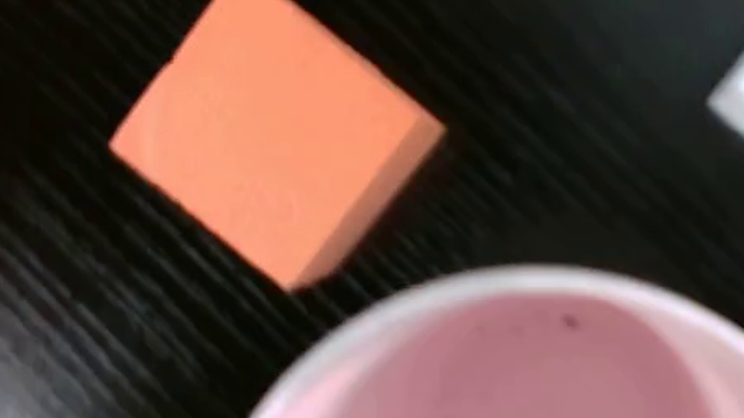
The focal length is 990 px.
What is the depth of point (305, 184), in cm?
17.5
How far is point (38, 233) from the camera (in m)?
0.21
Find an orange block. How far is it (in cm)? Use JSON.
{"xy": [269, 128], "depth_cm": 17.3}
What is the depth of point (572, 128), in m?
0.20
